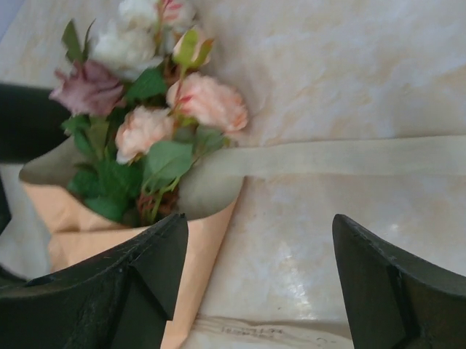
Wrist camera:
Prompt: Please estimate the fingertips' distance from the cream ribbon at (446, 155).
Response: 13.0 cm

